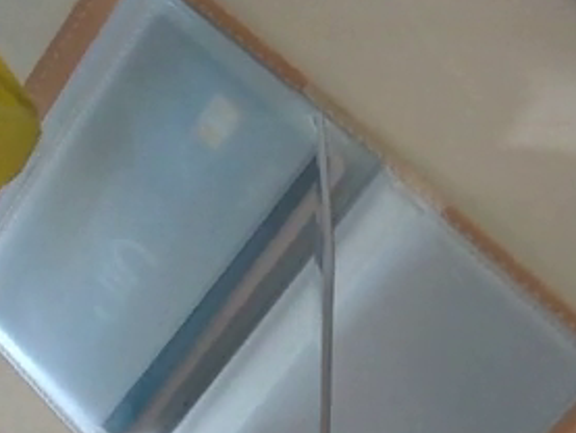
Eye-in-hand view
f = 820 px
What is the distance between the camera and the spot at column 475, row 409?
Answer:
0.163 m
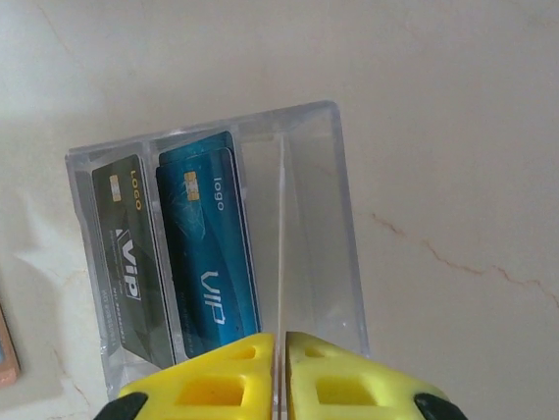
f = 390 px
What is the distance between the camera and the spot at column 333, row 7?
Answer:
0.177 m
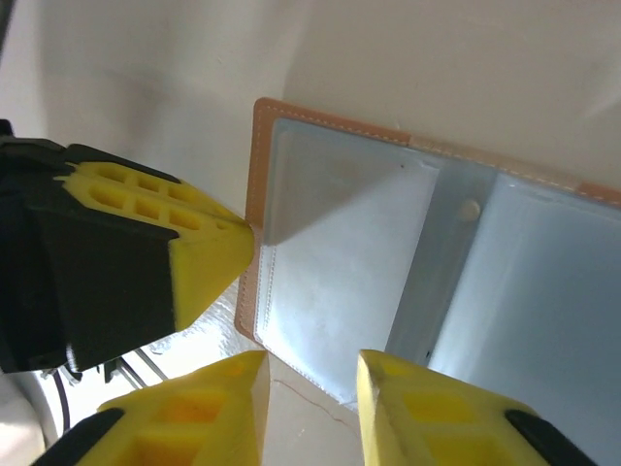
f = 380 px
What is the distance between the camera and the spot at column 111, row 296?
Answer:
0.112 m
